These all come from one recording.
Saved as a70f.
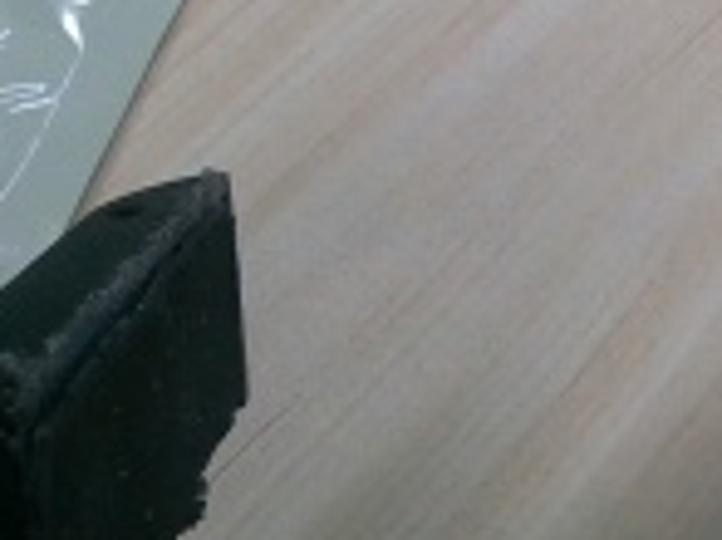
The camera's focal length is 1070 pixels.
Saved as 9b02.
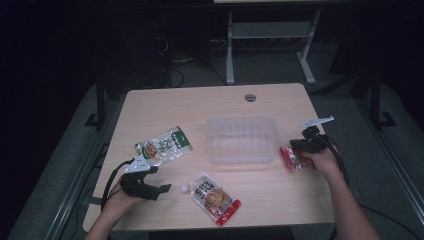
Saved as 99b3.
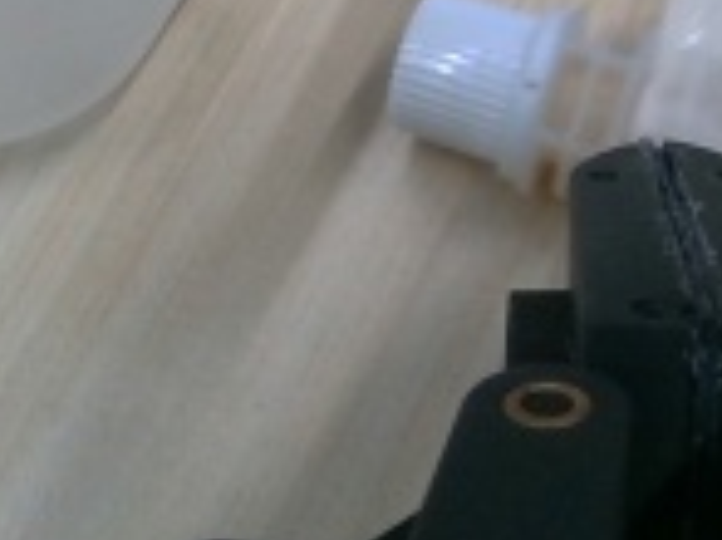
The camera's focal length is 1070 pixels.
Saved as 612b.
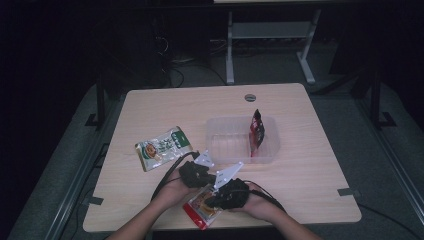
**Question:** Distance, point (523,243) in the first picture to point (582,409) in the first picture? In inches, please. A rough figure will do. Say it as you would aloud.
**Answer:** one inch

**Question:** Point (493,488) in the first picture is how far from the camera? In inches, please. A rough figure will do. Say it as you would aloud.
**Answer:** five inches

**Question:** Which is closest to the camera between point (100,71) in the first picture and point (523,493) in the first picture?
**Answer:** point (523,493) in the first picture

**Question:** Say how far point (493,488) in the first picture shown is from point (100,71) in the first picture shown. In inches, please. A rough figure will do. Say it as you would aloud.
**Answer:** three inches

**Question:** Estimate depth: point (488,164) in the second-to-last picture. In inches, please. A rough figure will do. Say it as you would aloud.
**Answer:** five inches

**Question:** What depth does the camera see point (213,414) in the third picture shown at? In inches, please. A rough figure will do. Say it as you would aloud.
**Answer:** five inches

